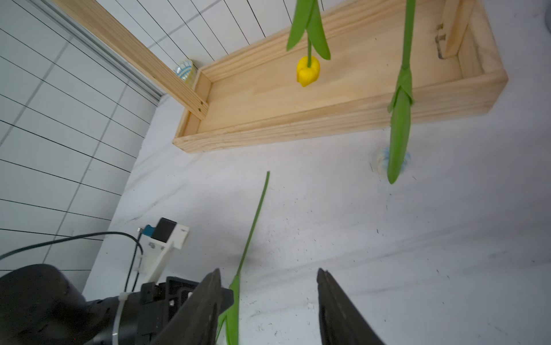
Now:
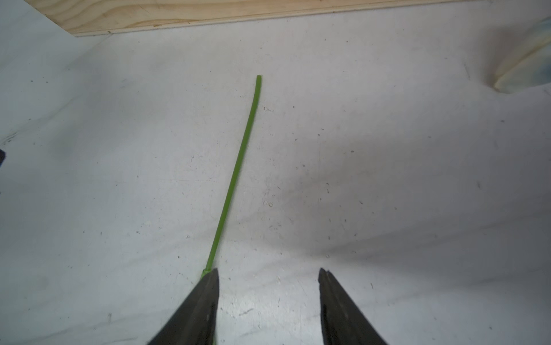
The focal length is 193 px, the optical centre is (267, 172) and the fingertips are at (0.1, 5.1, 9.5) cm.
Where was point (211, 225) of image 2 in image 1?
[240, 251]
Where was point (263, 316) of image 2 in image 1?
[261, 305]
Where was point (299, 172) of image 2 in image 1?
[284, 222]
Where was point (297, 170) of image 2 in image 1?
[283, 221]
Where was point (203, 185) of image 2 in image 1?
[238, 228]
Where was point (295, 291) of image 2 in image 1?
[278, 291]
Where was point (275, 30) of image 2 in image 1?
[277, 147]
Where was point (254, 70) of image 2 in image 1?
[266, 168]
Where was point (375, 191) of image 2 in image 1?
[322, 233]
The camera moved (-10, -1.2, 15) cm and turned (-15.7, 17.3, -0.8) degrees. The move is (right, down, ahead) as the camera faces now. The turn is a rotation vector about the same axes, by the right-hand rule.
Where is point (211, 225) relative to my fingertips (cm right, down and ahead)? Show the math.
Match in image 1: (240, 251)
Lens distortion: small
With the camera's turn undone = (240, 251) rotated by (15.7, -17.3, 0.8) degrees = (179, 197)
Shift in x = 179 - 211 = -32 px
Pixels from centre = 179 - 267 = -88 px
Depth = (focal length * move right - pixels from centre * move ahead) / shift = (193 * (-10) - (-88) * 15) / (-32) = (-1930 - (-1320)) / (-32) = -610 / (-32) = 19.1 cm
Right of the camera ≈ -5.5 cm
Down from the camera ≈ 4.9 cm
Offset = (right, down, depth) - fingertips = (-5.5, 4.9, 19.1) - (0.1, 5.1, 9.5) = (-5.6, -0.2, 9.6) cm
Would closing now pinch that exact spot? no
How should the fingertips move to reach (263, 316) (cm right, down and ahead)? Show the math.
Match in image 1: (261, 305)
Lens distortion: small
With the camera's turn undone = (261, 305) rotated by (15.7, -17.3, 0.8) degrees = (204, 242)
Shift in y = 242 - 316 = -74 px
Pixels from centre = 242 - 172 = 70 px
Depth = (focal length * move down - pixels from centre * move ahead) / shift = (193 * (-1.2) - 70 * 15) / (-74) = (-231.6 - 1050) / (-74) = -1281.6 / (-74) = 17.3 cm
Right of the camera ≈ -0.4 cm
Down from the camera ≈ 12.1 cm
Offset = (right, down, depth) - fingertips = (-0.4, 12.1, 17.3) - (0.1, 5.1, 9.5) = (-0.5, 7.0, 7.8) cm
Would closing now pinch that exact spot? no
